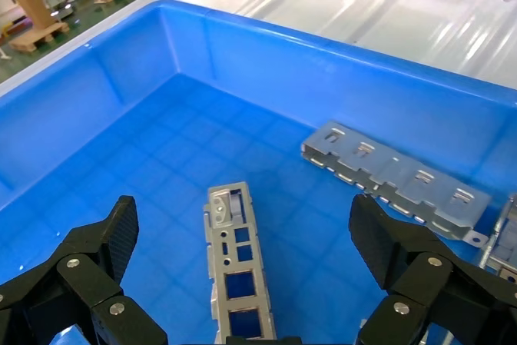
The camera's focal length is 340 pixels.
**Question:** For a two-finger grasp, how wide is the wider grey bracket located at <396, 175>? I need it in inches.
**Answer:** 1.4 inches.

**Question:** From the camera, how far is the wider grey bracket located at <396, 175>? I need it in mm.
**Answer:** 212 millimetres.

